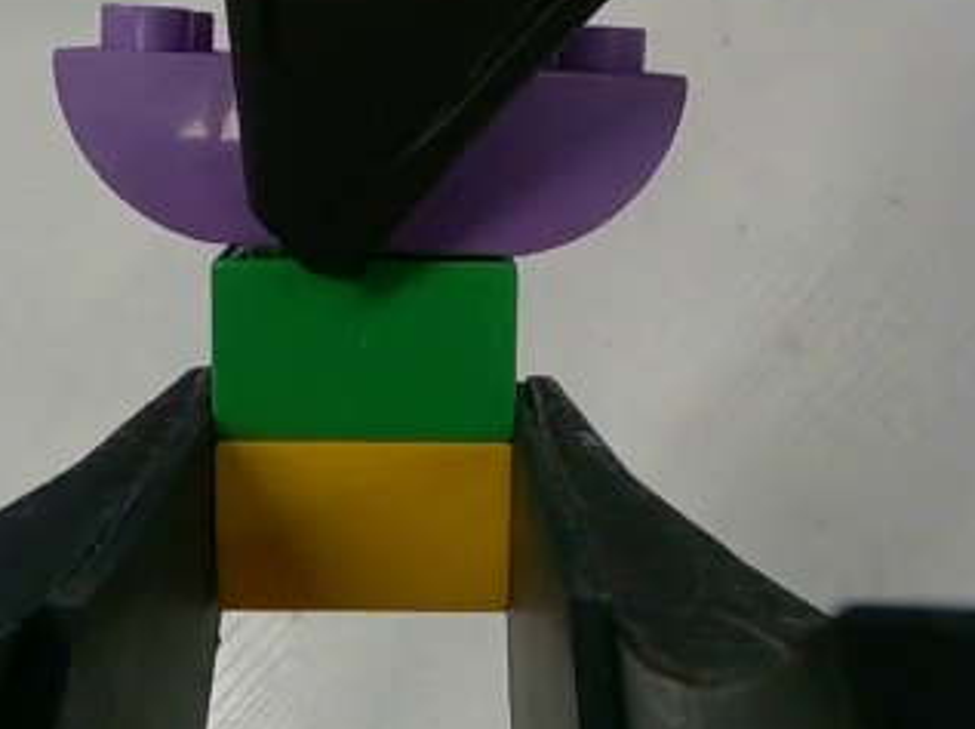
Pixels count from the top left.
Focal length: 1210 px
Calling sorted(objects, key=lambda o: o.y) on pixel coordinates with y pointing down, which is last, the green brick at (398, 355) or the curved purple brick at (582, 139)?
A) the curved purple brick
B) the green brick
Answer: B
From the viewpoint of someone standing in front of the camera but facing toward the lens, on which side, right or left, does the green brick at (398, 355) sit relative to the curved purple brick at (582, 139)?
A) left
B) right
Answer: B
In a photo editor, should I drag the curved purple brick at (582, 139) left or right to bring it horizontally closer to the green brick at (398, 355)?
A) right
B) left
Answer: B
